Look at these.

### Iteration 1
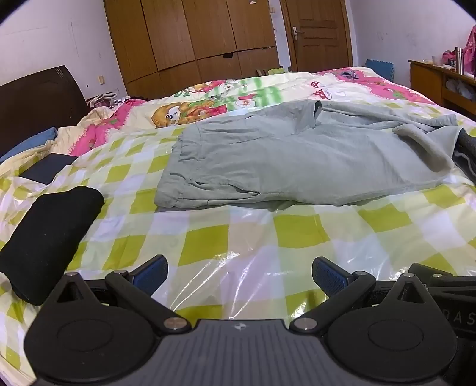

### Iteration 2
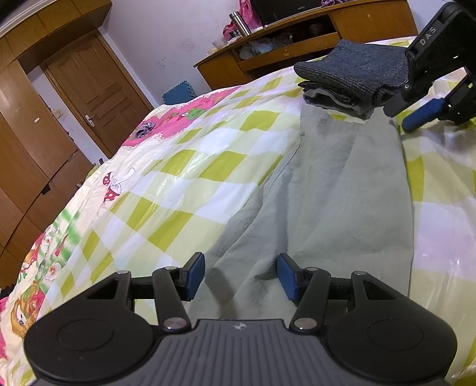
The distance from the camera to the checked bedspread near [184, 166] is 35.4 centimeters.
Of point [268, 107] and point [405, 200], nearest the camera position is point [405, 200].
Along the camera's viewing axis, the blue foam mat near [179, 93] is 219.6 centimeters out.
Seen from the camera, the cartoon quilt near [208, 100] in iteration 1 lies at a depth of 74.7 centimeters.
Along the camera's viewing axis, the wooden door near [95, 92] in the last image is 199.6 centimeters out.
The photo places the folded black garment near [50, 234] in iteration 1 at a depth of 25.7 centimeters.
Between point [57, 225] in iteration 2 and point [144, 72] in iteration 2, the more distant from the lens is point [144, 72] in iteration 2.
